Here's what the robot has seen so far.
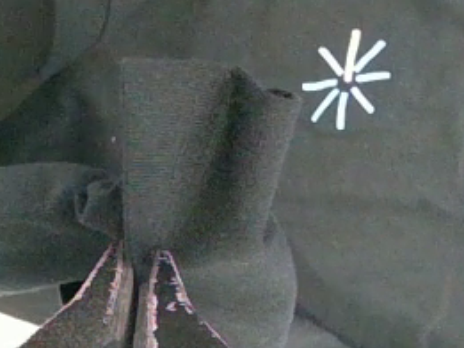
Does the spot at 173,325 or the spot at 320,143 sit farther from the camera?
The spot at 320,143.

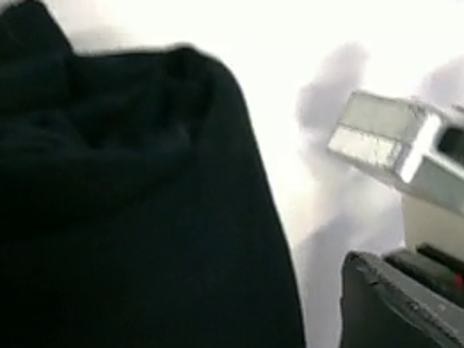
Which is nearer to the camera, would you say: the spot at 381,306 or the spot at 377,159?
The spot at 381,306.

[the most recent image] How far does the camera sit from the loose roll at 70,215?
11.3 centimeters.

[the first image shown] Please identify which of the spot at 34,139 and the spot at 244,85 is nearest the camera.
The spot at 244,85.

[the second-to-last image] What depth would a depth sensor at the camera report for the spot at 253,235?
15.1 centimeters.

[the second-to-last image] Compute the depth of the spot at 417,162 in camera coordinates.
41.8 centimeters.

